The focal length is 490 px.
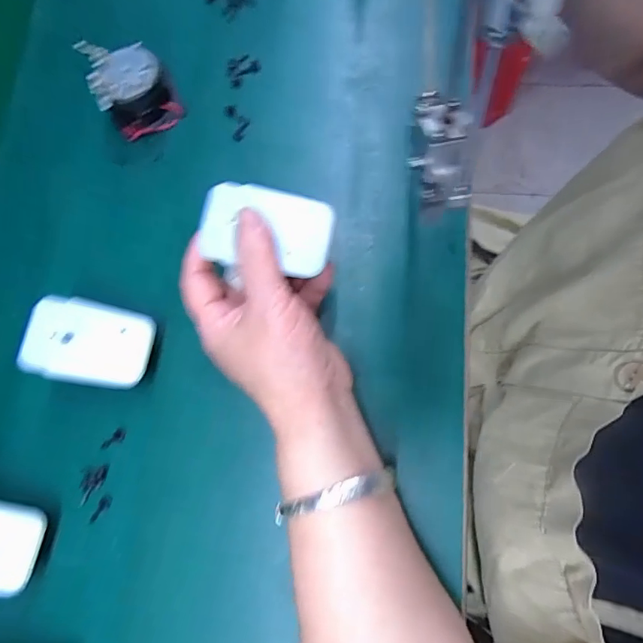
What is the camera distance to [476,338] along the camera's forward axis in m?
0.330

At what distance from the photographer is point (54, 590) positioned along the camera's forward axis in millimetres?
290

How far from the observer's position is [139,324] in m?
0.308

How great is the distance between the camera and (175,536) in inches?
12.06

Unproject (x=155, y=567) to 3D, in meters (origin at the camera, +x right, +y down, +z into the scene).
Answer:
(-0.102, 0.151, 0.302)

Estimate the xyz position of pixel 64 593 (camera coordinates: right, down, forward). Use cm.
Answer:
(-15.2, 16.1, 29.1)

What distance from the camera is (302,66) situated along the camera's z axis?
375mm

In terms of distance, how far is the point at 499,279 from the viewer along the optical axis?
319 millimetres

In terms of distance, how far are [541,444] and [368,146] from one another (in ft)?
0.764

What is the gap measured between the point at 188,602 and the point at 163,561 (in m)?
0.029

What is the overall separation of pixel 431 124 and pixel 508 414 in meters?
0.149

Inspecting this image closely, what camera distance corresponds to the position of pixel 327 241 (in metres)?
0.264

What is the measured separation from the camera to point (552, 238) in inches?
10.96

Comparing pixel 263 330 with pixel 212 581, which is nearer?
pixel 263 330

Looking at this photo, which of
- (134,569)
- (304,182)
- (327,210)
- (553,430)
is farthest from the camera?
(304,182)

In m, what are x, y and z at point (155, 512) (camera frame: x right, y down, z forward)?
(-0.104, 0.120, 0.307)

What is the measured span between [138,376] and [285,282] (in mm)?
121

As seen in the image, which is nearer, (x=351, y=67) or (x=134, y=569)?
(x=134, y=569)

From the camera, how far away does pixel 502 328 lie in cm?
30.7

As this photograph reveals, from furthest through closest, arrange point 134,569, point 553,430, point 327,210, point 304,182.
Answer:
point 304,182 → point 134,569 → point 327,210 → point 553,430

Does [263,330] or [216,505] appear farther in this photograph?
[216,505]

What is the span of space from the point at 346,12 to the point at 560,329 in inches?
11.60

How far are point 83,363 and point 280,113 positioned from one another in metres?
0.225
